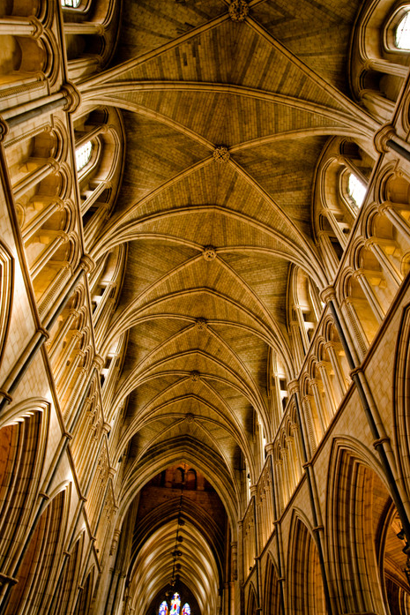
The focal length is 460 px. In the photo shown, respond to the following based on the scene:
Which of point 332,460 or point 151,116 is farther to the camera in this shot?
point 151,116

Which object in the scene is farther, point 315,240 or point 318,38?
point 315,240

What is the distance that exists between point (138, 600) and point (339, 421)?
112 ft

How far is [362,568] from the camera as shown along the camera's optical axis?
9.96 metres

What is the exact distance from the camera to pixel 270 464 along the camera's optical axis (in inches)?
716

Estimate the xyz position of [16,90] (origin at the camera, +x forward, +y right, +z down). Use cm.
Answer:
(811, -345, -397)

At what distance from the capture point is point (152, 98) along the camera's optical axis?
13060mm

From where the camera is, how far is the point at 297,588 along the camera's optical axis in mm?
13669

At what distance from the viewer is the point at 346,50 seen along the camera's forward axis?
11.6 meters

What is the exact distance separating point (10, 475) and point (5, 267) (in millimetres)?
4712

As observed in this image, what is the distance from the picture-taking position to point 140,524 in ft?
105

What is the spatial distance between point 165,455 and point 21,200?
69.7 ft

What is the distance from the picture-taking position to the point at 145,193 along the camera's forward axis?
49.3 ft

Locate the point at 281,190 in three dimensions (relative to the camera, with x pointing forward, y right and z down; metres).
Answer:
(15.19, 2.58, -3.97)

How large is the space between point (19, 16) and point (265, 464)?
17.2 metres

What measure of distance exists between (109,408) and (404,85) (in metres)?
15.9

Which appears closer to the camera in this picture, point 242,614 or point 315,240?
point 315,240

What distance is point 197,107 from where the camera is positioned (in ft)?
45.1

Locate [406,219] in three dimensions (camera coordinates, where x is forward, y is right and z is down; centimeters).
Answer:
(947, 422, -185)

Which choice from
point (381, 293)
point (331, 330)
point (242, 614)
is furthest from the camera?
point (242, 614)

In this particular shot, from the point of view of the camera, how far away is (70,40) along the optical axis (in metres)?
11.2

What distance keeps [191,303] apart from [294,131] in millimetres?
9296

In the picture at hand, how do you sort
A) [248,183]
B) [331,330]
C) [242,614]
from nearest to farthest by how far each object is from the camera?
[331,330] → [248,183] → [242,614]
